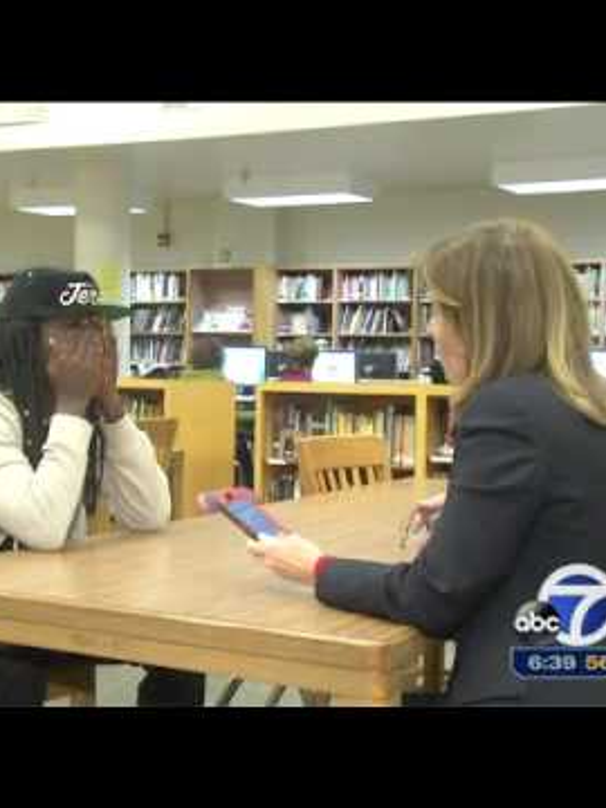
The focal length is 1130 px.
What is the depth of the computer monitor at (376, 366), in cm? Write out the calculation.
Edge pixels: (355, 364), (398, 364)
True span ≈ 31.9 cm
Span in the image = 398 - 355 = 43 px
Distance = focal length · true span / span in the image = 1130 · 31.9 / 43 = 838.3 cm
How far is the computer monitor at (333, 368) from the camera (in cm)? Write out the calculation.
Edge pixels: (312, 367), (356, 367)
True span ≈ 31.6 cm
Span in the image = 356 - 312 = 44 px
Distance = focal length · true span / span in the image = 1130 · 31.6 / 44 = 811.5 cm
